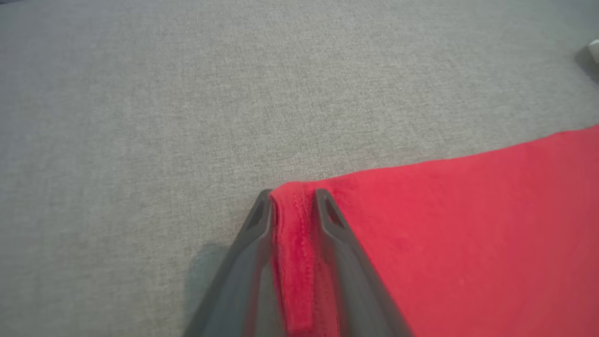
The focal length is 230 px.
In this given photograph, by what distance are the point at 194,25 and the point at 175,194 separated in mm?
117

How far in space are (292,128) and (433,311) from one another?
0.102 m

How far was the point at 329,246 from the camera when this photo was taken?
74mm

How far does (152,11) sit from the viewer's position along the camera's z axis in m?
0.155

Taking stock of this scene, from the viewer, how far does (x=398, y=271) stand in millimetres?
93

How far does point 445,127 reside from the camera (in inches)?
5.36

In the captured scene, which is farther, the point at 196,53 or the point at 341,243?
the point at 196,53

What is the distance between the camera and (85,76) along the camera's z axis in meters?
0.125

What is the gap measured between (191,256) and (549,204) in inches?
6.88

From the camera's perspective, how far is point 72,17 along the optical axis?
0.476 feet

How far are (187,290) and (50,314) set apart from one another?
0.053 meters

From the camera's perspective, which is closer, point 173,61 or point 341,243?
point 341,243

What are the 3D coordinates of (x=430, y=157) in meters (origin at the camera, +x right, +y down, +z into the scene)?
(0.073, -0.002, 0.126)

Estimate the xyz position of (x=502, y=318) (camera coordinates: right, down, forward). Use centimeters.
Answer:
(8.4, 6.4, 8.9)

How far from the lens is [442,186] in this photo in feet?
0.363

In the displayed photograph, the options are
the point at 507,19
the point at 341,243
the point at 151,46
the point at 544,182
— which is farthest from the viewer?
the point at 507,19

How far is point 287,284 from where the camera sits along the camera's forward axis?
0.088m

